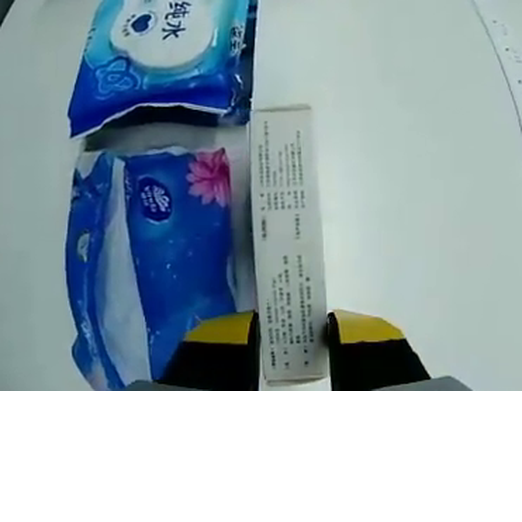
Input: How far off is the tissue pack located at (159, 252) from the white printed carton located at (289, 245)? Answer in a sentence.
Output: My estimate is 5 centimeters.
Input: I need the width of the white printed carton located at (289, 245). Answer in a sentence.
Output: My estimate is 3 centimeters.
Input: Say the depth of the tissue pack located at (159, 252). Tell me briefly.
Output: About 11 centimeters from the camera.
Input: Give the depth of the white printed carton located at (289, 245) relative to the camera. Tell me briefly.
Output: Depth: 12 centimeters.
